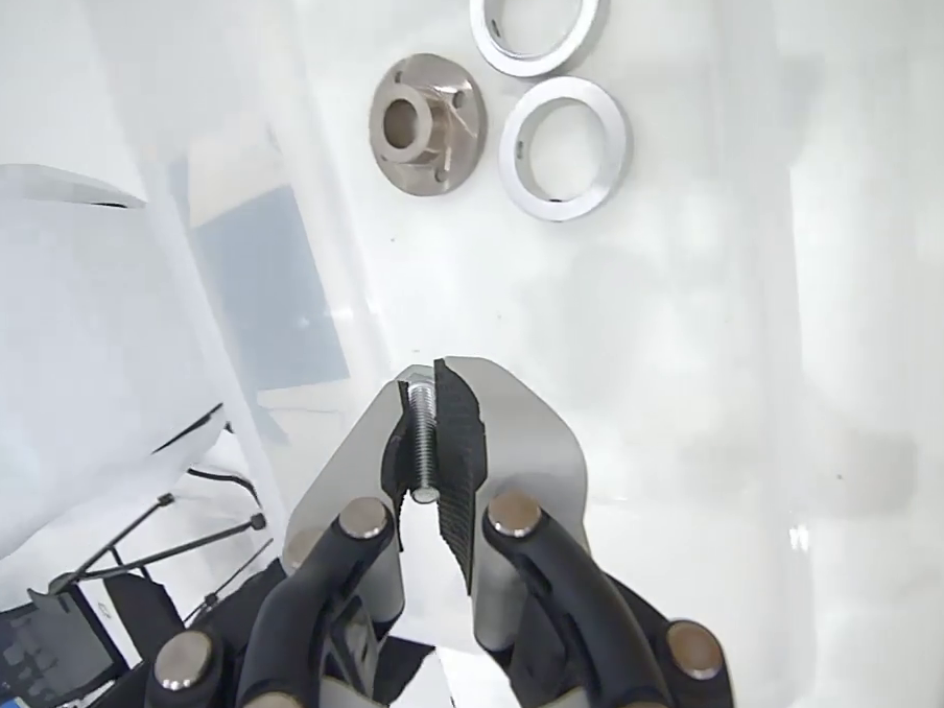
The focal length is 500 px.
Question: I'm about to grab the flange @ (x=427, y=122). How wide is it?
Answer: Somewhere near 1.9in.

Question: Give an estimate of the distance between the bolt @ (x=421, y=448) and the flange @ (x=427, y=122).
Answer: My estimate is 5.5in.

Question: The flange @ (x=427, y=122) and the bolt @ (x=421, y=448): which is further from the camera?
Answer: The flange sits farther back.

